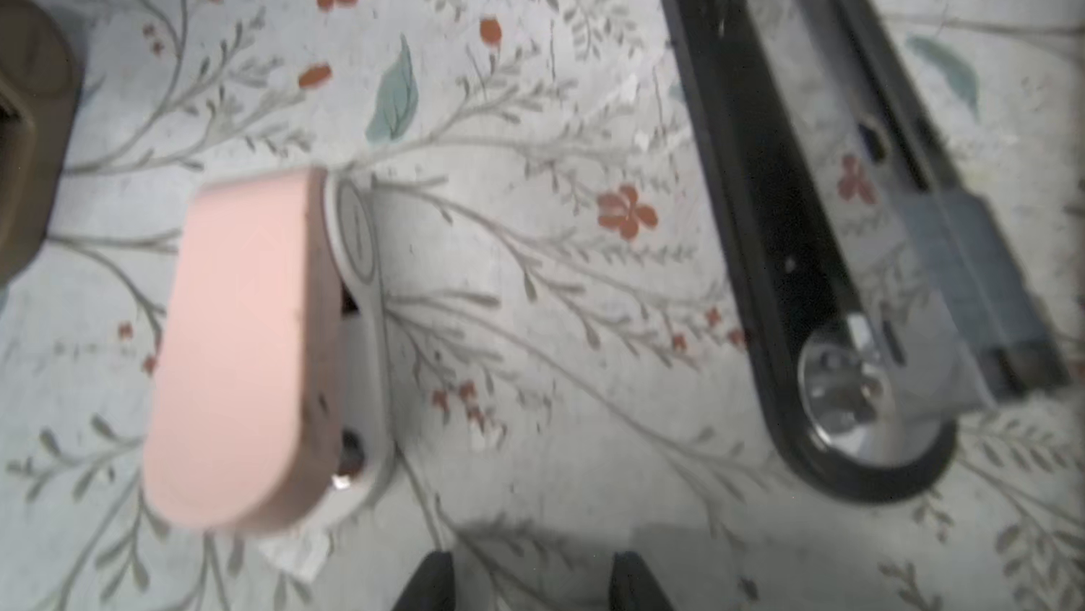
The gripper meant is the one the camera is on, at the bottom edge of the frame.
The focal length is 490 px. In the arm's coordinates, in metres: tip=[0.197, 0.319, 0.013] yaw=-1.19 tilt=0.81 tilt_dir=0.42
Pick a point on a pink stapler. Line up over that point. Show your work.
Pink stapler: at (267, 445)
Where the gripper would land: (528, 576)
Offset right in the picture ~ -0.035 m
Offset up in the picture ~ 0.022 m
Picture right, in the arm's axes = (cos(yaw), sin(yaw)) = (cos(-1.19), sin(-1.19)) = (0.372, -0.928)
Picture up, in the arm's axes = (-sin(yaw), cos(yaw)) = (0.928, 0.372)
Move = offset right * picture right + offset up * picture up = -0.035 * (0.372, -0.928) + 0.022 * (0.928, 0.372) = (0.007, 0.041) m
Goal = tip + move = (0.197, 0.319) + (0.007, 0.041) = (0.204, 0.360) m
Length of the move = sqrt(0.007**2 + 0.041**2) = 0.042 m
Lined up before the move (within 0.02 m)? 0.042 >= 0.02, so no
